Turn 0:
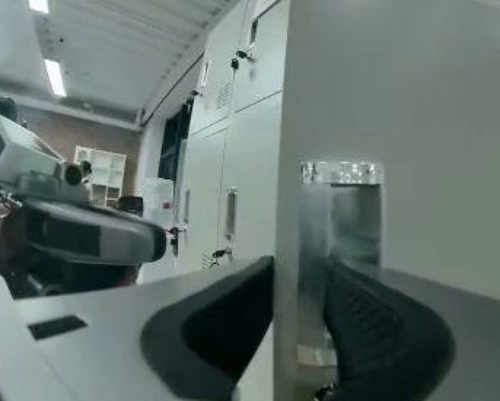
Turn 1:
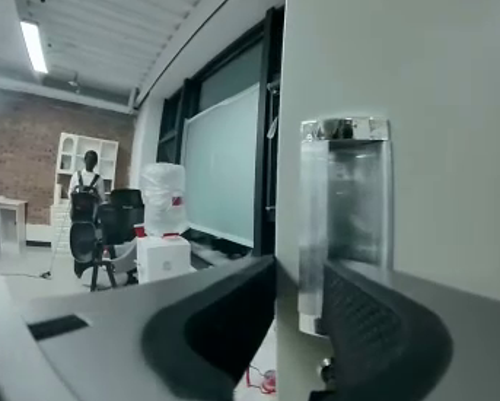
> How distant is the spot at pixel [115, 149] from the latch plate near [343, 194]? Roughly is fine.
I'd say 15 ft.
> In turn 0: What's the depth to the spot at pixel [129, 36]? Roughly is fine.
I'd say 7 ft.
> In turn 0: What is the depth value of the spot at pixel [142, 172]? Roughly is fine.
About 14 ft from the camera.
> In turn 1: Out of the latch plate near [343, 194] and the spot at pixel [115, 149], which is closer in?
The latch plate near [343, 194] sits closer.
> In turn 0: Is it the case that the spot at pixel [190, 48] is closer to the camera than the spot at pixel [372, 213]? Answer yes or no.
no
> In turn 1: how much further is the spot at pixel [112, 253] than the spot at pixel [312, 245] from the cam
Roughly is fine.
Roughly 6 ft.
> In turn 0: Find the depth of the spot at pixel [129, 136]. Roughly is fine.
Approximately 15 ft.
